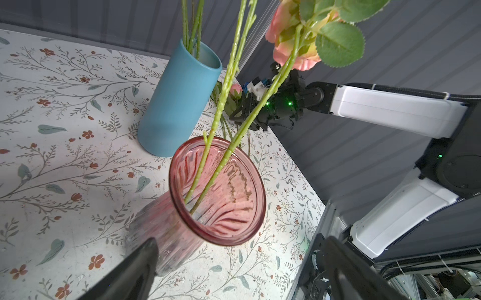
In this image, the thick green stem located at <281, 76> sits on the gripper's right.
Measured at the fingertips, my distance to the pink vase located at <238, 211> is 3.2 inches.
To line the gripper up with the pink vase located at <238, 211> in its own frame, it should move 0.1 inches left and 1.8 inches down.
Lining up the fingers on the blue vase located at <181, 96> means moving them 3.7 inches left and 1.5 inches up.
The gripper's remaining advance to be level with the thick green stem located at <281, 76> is 4.2 inches.
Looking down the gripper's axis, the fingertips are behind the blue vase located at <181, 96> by 8.3 inches.
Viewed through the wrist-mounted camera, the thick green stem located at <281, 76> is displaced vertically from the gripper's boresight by 2.9 inches up.
